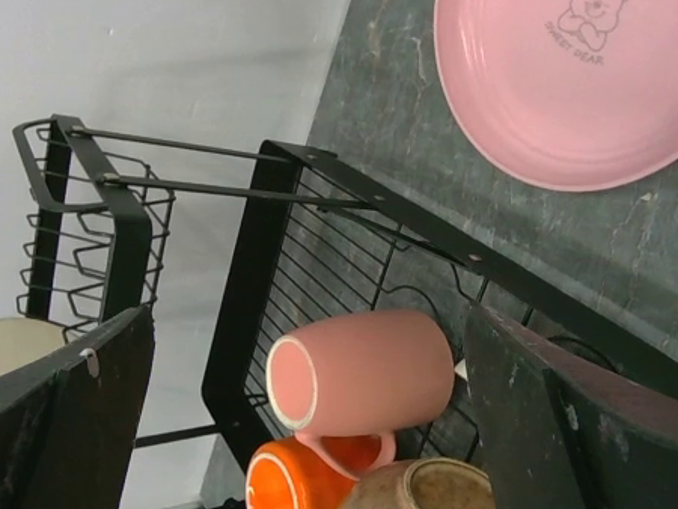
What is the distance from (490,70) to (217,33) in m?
0.26

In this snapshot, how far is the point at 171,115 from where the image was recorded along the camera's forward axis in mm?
538

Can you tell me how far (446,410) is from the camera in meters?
0.43

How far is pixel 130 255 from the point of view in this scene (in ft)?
0.89

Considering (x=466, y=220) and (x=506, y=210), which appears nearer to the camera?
(x=506, y=210)

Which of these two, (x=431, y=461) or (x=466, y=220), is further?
(x=466, y=220)

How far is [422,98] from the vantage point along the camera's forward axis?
18.13 inches

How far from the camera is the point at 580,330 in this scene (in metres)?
0.29

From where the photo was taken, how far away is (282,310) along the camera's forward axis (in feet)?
1.99

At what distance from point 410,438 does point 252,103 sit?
342 millimetres

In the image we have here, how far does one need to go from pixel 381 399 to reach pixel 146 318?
0.804 ft

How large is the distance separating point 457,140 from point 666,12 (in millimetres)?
155

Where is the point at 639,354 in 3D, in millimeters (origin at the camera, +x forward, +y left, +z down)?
(287, -143, 48)

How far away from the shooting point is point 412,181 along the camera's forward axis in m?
0.47

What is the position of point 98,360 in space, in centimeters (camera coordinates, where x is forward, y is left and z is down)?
(11.0, 4.6, 2.0)

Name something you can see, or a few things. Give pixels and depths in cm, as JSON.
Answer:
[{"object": "pink mug", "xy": [374, 371], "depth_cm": 36.1}, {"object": "dish", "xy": [607, 17], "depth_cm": 33.2}, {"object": "rack", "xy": [276, 228], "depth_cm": 56.9}]

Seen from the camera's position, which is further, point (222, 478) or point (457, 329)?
point (222, 478)

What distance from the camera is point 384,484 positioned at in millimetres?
330
